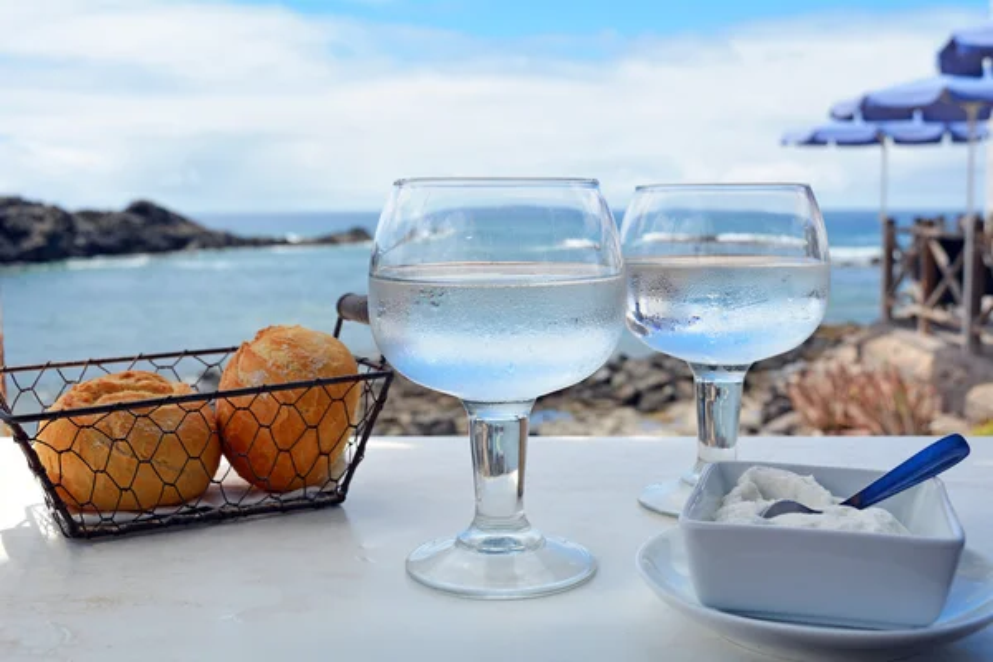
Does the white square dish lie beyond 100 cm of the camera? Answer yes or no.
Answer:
no
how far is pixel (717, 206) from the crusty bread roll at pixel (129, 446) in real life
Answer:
29 cm
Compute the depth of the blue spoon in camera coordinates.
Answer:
66 cm
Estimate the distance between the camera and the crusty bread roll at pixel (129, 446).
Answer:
74 cm
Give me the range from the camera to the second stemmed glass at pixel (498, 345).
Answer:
64 cm
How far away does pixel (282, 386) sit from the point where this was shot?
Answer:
75 cm
